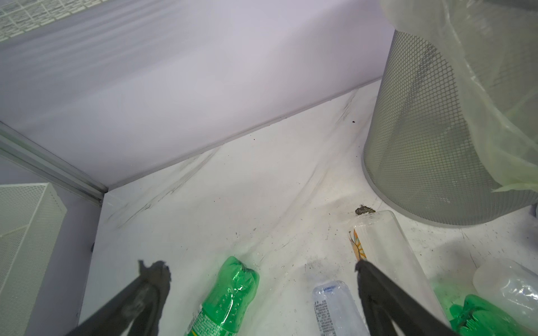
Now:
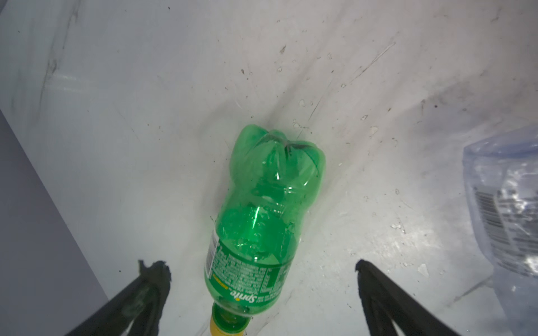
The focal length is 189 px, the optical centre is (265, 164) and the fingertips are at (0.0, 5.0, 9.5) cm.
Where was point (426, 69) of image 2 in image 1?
[306, 251]
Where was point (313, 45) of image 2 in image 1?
[266, 231]
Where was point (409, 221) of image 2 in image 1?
[300, 331]
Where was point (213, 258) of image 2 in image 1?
[194, 320]
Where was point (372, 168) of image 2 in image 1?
[284, 294]
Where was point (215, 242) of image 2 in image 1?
[199, 310]
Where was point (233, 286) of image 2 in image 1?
[201, 334]
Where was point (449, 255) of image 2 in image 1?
out of view
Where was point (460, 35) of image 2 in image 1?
[316, 241]
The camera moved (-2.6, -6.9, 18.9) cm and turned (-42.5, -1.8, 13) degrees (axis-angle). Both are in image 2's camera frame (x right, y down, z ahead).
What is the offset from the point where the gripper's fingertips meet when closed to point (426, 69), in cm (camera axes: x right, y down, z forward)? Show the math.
In image 1: (306, 251)
Lens distortion: small
Corrected for the turn = (306, 251) rotated by (42.5, 1.8, -13) degrees = (313, 93)
Parallax in x = 313 − 426 = -113 px
Pixels from centre = 313 − 265 = 48 px
Depth = (focal length × move right − pixels from centre × move ahead) / parallax = (189 × (-2.6) − 48 × 18.9) / (-113) = (-491.4 − 907.2) / (-113) = -1398.6 / (-113) = 12.4 cm
Right of the camera ≈ 10.6 cm
Down from the camera ≈ -5.9 cm
Offset = (right, down, depth) − fingertips = (10.6, -5.9, 12.4) − (0.0, 5.0, 9.5) = (10.6, -10.9, 2.9) cm
Would the fingertips close on that exact spot? no
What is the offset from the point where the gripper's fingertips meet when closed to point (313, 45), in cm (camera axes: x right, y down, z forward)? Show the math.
In image 1: (266, 231)
Lens distortion: small
Corrected for the turn = (266, 231) rotated by (42.5, 1.8, -13) degrees = (271, 82)
Parallax in x = 271 − 313 = -42 px
Pixels from centre = 271 − 265 = 6 px
Depth = (focal length × move right − pixels from centre × move ahead) / parallax = (189 × (-2.6) − 6 × 18.9) / (-42) = (-491.4 − 113.4) / (-42) = -604.8 / (-42) = 14.4 cm
Right of the camera ≈ 3.7 cm
Down from the camera ≈ -8.5 cm
Offset = (right, down, depth) − fingertips = (3.7, -8.5, 14.4) − (0.0, 5.0, 9.5) = (3.7, -13.5, 4.9) cm
Would the fingertips close on that exact spot? no
